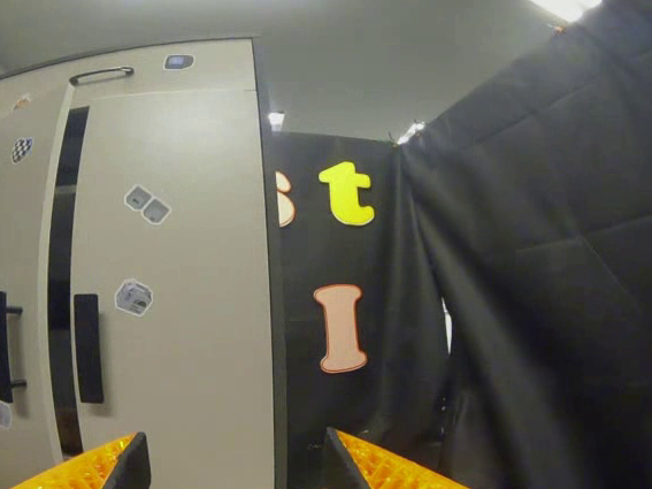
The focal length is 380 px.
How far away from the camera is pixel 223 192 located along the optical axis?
42.6 centimetres

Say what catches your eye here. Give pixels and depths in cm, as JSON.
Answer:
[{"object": "cabinet", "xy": [178, 322], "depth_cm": 36.6}]

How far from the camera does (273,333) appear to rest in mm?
406

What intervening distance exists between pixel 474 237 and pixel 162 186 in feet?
3.016

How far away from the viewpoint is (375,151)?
4.739 ft

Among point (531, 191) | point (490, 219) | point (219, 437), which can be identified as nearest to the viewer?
point (219, 437)

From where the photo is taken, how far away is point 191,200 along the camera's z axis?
407 mm

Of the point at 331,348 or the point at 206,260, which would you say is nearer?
the point at 206,260

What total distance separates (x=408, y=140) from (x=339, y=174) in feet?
1.086

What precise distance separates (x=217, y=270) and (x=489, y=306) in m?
0.864

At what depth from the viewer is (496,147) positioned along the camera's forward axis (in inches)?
38.43

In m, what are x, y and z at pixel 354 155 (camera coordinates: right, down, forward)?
(0.124, -0.391, 1.403)

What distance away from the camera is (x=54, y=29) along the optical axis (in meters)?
1.288

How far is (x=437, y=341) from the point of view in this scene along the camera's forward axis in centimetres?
114.2

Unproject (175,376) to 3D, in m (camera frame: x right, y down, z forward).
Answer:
(-0.160, 0.164, 0.351)

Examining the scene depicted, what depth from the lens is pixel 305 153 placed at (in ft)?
4.375

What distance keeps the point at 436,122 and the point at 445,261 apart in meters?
0.553

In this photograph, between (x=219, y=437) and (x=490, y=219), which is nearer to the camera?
(x=219, y=437)
